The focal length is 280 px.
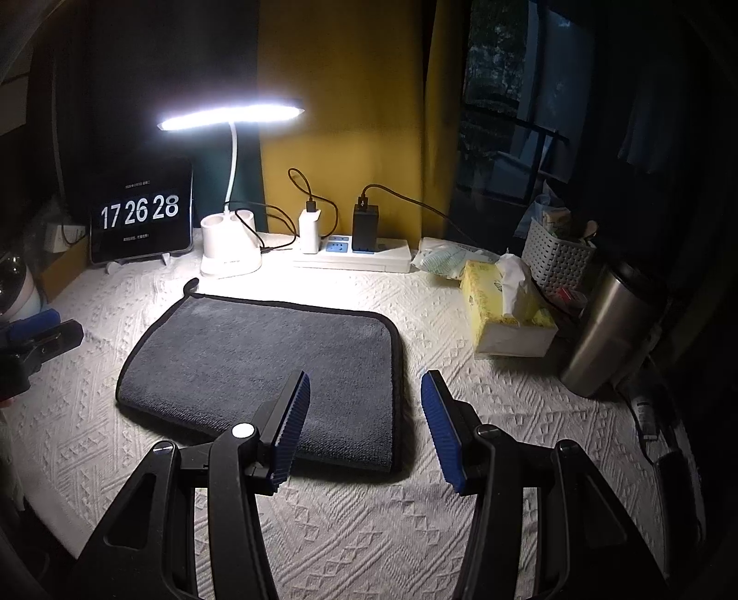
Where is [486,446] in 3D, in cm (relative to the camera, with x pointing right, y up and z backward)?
(3.5, -4.2, -6.9)

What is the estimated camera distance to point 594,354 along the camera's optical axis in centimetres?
23.1

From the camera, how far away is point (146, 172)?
38.0cm

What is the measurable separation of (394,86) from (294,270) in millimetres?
311

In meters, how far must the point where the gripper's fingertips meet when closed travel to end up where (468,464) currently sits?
0.068

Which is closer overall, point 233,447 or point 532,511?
point 233,447

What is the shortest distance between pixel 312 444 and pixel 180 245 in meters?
0.428

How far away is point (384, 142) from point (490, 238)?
0.858ft

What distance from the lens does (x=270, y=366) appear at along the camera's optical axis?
0.898 feet

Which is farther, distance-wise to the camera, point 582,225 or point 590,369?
point 582,225

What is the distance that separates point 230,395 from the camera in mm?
232

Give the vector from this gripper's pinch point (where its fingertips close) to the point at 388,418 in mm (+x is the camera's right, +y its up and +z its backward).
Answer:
(18, -62, -97)

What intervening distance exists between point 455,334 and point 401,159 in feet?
0.849

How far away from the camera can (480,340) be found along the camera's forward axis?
0.914ft

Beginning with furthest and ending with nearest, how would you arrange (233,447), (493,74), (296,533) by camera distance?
(493,74), (296,533), (233,447)

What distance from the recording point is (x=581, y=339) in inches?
9.87

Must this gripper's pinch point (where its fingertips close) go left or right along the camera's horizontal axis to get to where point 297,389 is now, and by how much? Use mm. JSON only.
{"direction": "left", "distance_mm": 27}

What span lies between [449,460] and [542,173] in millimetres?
2425

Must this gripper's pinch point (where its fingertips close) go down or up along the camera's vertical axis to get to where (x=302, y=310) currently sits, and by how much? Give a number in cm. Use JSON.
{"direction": "up", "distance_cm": 2.5}

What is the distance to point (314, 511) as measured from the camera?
174 mm

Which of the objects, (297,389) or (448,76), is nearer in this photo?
(297,389)

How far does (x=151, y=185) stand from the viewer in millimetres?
389

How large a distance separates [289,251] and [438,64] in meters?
0.379

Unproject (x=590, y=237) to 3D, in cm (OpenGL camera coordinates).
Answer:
(37.4, 10.7, -35.5)

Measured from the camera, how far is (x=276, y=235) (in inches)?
19.79

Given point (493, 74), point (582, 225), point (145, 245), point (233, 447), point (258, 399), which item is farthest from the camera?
point (493, 74)

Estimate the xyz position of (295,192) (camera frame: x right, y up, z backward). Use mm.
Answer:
(-119, 186, -451)
